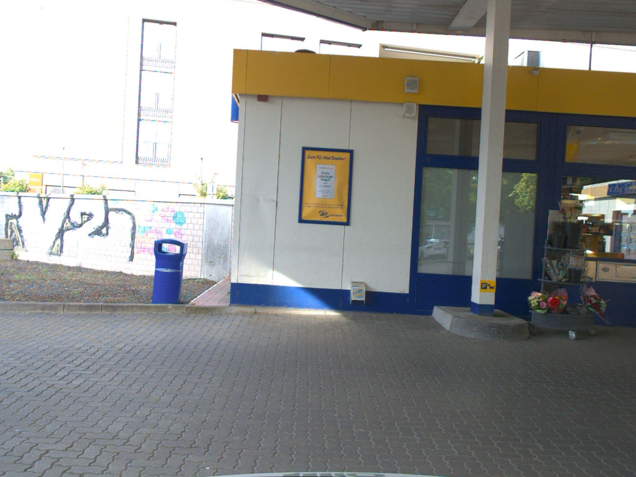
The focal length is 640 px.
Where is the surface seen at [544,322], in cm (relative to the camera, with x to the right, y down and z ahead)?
(289, 103, 831)

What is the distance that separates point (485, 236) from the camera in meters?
8.39

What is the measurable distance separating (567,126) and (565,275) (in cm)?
222

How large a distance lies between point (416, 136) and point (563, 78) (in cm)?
222

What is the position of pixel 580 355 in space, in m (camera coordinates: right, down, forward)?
(2.97, 1.26, 7.35)

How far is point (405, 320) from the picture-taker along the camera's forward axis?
896cm

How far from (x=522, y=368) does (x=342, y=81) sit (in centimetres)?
455

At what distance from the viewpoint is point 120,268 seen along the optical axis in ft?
51.3

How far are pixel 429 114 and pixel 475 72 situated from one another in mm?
848

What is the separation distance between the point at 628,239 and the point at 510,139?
2.94 metres

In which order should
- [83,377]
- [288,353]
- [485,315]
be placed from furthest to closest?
[485,315], [288,353], [83,377]

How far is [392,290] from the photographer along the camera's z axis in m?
9.31

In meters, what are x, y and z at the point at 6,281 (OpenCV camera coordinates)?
(-5.60, 0.73, 11.40)

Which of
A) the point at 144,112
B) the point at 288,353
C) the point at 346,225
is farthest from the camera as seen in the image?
the point at 144,112

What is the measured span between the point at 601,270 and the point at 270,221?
484 cm

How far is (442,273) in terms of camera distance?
9.39 meters

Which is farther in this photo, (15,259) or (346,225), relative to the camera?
(15,259)

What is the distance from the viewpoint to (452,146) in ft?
30.9

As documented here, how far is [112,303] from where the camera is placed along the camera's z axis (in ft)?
31.6

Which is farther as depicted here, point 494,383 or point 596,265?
point 596,265

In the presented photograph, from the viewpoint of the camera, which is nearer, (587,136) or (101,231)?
(587,136)

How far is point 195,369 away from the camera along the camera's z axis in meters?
6.16

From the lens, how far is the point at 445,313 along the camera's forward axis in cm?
881
